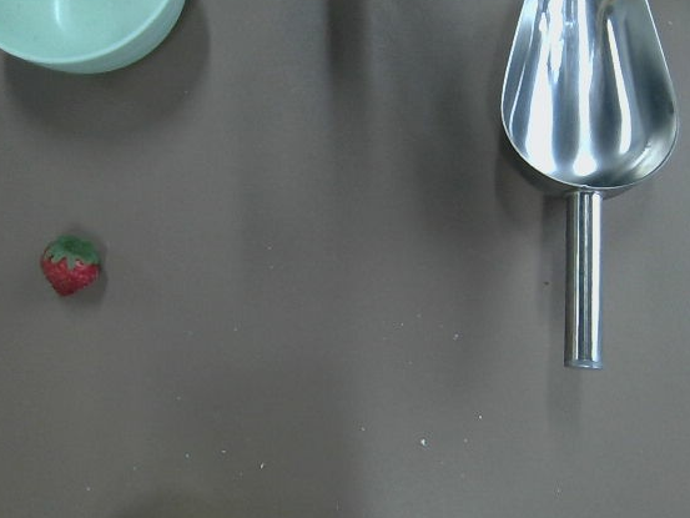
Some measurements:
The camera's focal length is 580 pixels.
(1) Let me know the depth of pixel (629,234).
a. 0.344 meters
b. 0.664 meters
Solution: a.
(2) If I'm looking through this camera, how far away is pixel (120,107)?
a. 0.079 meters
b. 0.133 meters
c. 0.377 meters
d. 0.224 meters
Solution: c.
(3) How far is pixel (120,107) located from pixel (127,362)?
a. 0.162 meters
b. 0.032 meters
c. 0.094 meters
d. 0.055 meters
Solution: a.
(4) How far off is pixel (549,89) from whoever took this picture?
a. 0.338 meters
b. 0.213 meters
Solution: a.
